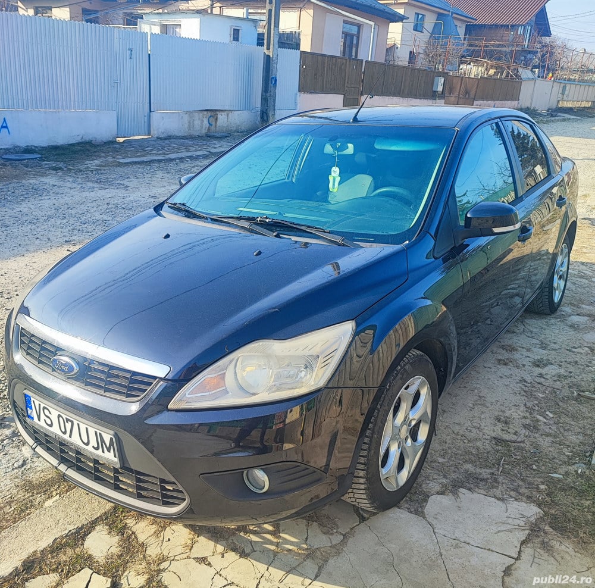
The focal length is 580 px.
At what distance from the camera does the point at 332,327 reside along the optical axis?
83.4 inches

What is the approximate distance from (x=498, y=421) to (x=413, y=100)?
24.6m

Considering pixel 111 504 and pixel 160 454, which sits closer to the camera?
pixel 160 454

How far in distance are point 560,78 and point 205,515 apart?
46.5 m

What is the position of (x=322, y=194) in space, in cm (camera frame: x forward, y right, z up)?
(314, 14, 53)

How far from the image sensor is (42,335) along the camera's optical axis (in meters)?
2.27

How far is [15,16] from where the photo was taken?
38.2ft

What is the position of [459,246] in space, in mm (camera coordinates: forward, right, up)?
(2869, 794, 236)

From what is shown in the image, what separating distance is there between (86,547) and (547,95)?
40230 millimetres

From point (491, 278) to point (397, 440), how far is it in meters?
1.22

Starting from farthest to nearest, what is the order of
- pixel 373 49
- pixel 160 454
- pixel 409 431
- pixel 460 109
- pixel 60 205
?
1. pixel 373 49
2. pixel 60 205
3. pixel 460 109
4. pixel 409 431
5. pixel 160 454

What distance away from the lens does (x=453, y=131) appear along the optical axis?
10.4ft

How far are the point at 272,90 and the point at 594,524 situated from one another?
16667 millimetres

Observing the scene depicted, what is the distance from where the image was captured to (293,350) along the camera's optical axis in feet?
6.70

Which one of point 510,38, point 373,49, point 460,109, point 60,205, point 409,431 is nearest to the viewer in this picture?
point 409,431

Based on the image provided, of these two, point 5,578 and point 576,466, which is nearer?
point 5,578

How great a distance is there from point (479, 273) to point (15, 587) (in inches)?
97.5

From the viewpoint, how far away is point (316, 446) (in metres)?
2.03

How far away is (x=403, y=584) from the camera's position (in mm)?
2174

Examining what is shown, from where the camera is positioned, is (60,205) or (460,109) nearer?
(460,109)

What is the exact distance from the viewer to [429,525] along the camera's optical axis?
247cm

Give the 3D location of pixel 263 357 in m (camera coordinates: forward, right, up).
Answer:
(2.03, -0.12, -0.22)

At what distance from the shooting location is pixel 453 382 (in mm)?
3051
